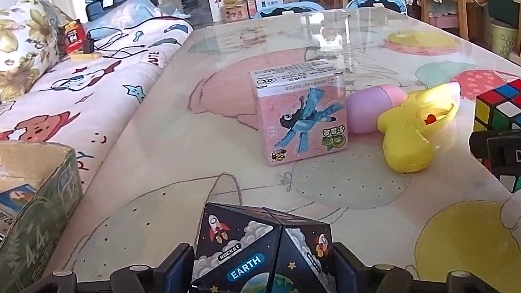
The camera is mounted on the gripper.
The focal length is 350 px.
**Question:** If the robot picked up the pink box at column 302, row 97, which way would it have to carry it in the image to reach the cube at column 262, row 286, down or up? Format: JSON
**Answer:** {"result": "down"}

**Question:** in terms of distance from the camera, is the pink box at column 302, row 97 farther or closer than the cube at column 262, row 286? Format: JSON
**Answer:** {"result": "farther"}

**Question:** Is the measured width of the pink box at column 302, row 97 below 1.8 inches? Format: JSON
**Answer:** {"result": false}

